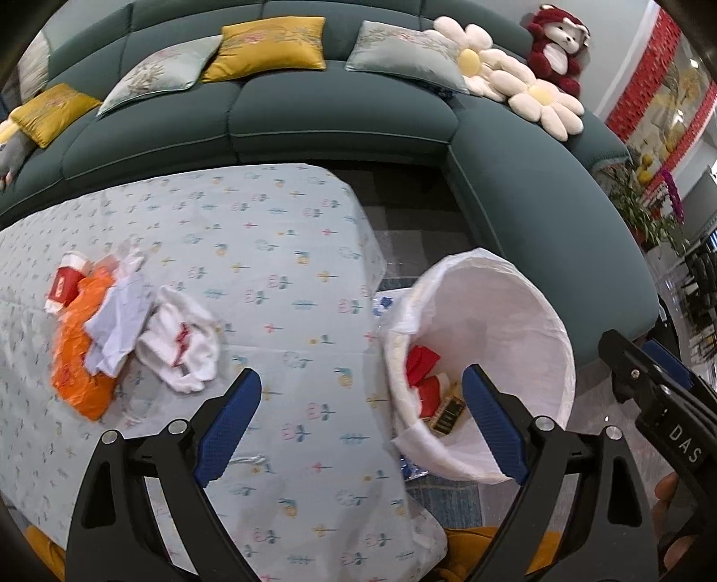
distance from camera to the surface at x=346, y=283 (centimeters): 29.5
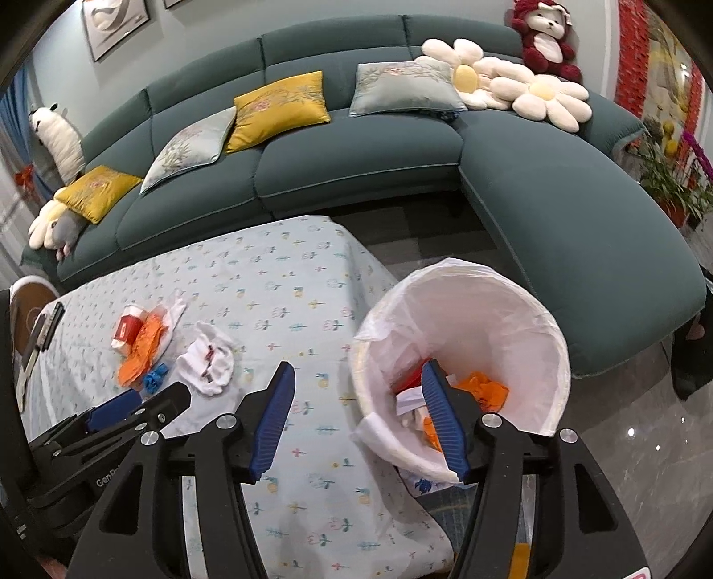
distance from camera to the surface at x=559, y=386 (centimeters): 23.5
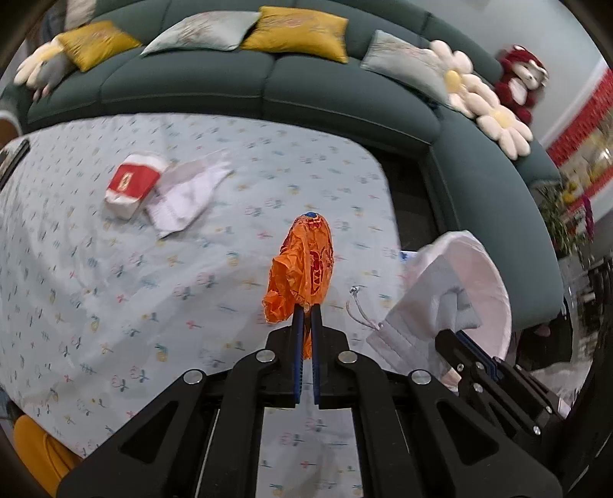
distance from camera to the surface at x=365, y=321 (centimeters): 26.8
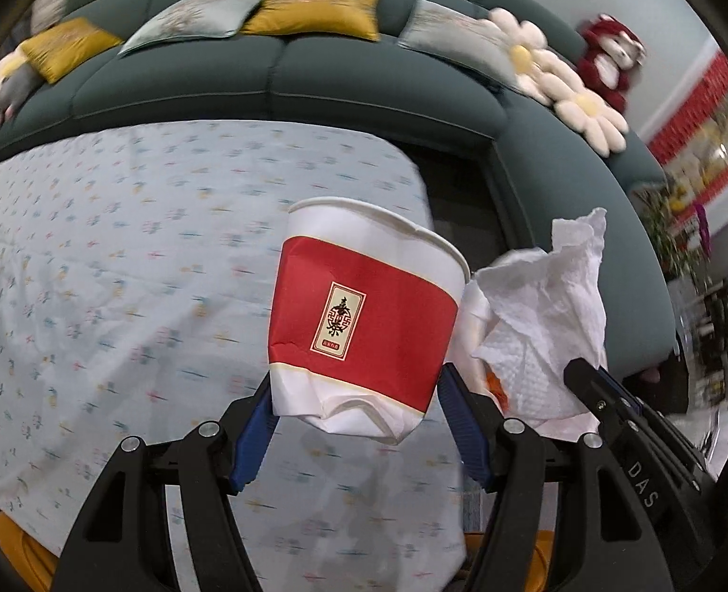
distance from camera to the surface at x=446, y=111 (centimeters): 68.7
